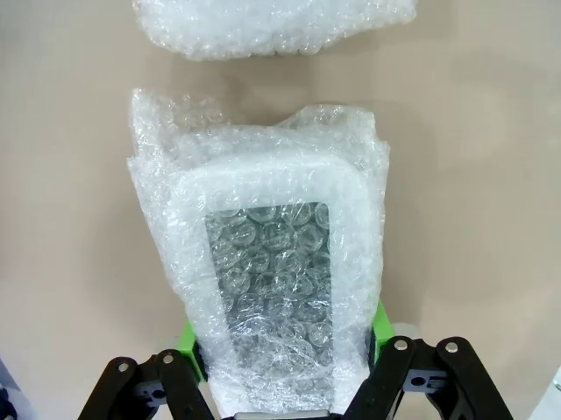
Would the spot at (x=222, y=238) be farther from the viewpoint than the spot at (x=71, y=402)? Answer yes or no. no
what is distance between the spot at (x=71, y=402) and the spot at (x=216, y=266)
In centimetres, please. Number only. 25.0
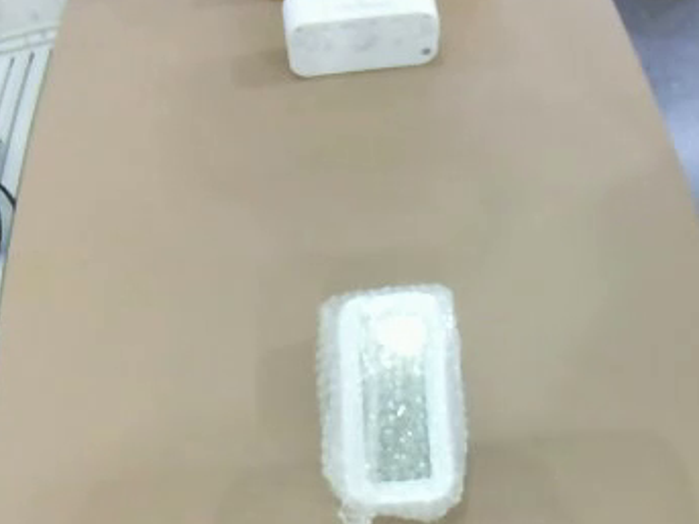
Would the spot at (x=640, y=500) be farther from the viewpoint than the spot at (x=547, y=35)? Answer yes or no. no
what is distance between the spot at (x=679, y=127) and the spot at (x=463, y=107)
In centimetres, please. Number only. 143.9
